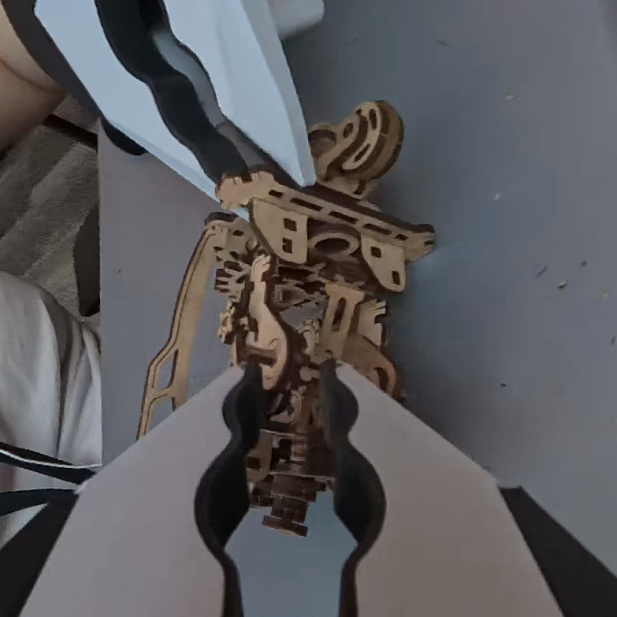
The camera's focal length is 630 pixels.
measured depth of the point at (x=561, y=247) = 19 cm
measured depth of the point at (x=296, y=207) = 19 cm
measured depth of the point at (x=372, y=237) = 20 cm
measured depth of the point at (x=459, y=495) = 9 cm
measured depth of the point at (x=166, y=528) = 8 cm
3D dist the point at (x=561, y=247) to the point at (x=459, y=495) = 12 cm
